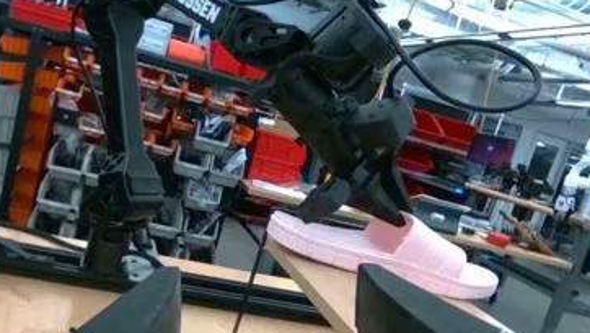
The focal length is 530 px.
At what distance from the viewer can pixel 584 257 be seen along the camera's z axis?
3604mm

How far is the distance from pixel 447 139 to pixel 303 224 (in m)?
4.05

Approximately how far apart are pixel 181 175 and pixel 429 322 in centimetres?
218.2

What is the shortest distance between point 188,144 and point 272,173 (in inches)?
18.73

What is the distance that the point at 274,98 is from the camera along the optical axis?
0.55 metres

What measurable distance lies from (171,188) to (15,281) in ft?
5.36

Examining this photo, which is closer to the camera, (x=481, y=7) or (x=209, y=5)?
(x=209, y=5)

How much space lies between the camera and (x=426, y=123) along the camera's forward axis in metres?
4.44

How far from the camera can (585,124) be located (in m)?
5.30

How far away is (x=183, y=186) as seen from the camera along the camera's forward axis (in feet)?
7.29

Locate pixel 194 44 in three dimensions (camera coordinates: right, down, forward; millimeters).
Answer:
(-427, -510, 2201)

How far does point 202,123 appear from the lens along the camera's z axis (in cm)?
222.1

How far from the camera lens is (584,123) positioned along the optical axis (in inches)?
208.75

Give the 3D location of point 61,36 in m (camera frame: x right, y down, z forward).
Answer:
(-1.043, -0.581, 2.244)

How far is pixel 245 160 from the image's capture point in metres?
2.39

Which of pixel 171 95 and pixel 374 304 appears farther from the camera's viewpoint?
pixel 171 95

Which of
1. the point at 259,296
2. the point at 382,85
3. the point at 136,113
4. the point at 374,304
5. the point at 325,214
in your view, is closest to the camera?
the point at 374,304

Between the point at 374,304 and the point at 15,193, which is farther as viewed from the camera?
the point at 15,193

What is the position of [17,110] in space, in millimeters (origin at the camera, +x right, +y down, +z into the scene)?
(-1290, -266, 2291)

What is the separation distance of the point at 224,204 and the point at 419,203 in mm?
937

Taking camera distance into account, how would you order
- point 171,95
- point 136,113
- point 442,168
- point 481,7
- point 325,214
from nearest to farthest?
point 325,214, point 136,113, point 171,95, point 442,168, point 481,7

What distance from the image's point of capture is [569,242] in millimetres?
3680

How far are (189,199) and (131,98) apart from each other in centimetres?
158.3
